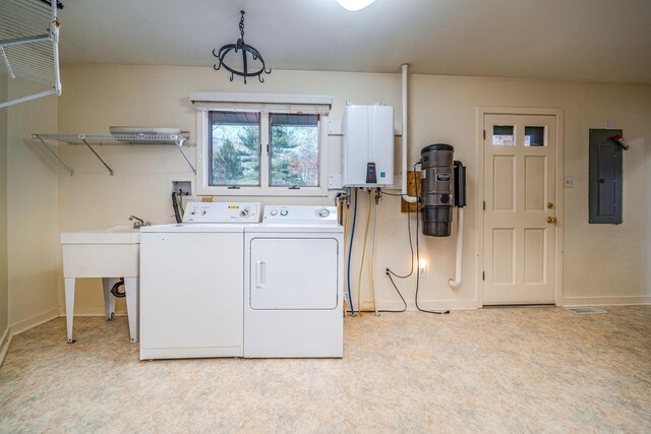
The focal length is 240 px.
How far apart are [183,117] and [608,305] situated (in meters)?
4.92

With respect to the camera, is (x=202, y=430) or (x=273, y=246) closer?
(x=202, y=430)

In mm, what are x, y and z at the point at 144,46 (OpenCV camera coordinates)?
(-1573, -1489, 2133)

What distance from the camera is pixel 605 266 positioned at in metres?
2.70

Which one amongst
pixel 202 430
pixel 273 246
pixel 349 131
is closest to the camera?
pixel 202 430

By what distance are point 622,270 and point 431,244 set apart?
2.19 meters

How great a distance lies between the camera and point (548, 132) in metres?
2.65

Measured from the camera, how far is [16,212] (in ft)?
6.86

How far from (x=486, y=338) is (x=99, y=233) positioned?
3102mm

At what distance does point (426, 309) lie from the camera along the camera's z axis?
2.53m

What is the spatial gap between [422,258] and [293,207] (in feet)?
4.72

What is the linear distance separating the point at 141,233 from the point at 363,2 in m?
1.99

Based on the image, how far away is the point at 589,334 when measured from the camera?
80.7 inches

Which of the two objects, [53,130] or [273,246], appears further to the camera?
[53,130]

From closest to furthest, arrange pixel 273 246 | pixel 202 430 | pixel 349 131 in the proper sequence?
1. pixel 202 430
2. pixel 273 246
3. pixel 349 131

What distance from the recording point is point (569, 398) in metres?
1.37

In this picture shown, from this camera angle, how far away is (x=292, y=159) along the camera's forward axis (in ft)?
8.37

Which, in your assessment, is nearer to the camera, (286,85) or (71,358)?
(71,358)

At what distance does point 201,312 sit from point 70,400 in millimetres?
733

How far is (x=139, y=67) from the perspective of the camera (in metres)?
2.40

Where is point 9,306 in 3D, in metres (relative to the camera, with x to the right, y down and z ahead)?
(-2.62, 0.74, 2.03)

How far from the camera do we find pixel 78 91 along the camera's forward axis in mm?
2361

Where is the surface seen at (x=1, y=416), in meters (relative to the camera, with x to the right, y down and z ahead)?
(-1.64, 1.01, 1.24)
